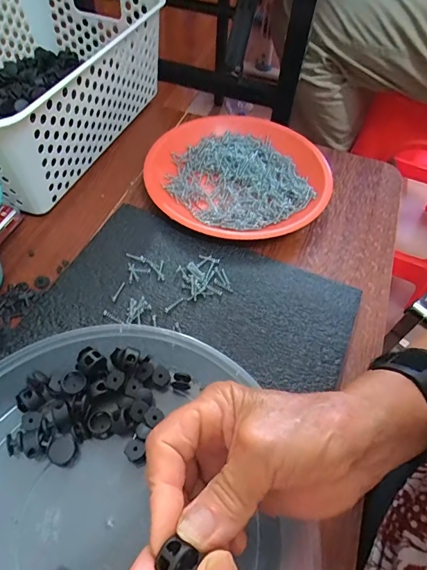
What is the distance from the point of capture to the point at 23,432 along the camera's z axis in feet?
0.837

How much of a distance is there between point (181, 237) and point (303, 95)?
502mm

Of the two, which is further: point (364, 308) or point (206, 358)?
point (364, 308)

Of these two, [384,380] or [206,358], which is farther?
[206,358]

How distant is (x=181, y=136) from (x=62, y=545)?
39.3cm

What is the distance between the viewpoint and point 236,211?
0.390m

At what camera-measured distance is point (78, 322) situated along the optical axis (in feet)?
1.041

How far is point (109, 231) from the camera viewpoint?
375 mm

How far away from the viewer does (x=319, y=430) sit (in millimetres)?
181

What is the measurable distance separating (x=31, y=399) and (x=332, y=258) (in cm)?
28.8

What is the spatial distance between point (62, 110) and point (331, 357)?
0.318m

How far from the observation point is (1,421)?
0.272 metres

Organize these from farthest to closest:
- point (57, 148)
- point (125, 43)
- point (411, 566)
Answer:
point (125, 43)
point (57, 148)
point (411, 566)

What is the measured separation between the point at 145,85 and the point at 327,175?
0.250m

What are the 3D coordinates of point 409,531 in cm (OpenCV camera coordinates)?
(14.1, 17.8, 27.7)

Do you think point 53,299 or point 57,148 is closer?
point 53,299

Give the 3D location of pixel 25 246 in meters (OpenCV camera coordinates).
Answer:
(-0.181, -0.037, 0.370)

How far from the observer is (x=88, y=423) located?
25.9 centimetres

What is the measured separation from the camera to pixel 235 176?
42.1 cm

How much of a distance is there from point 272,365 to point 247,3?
1.728 feet

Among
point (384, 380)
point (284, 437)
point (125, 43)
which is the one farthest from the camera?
point (125, 43)

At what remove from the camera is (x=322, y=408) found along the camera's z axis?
19.0 centimetres

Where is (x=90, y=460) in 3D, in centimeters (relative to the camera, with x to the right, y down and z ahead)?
(-8.3, 11.9, 26.0)
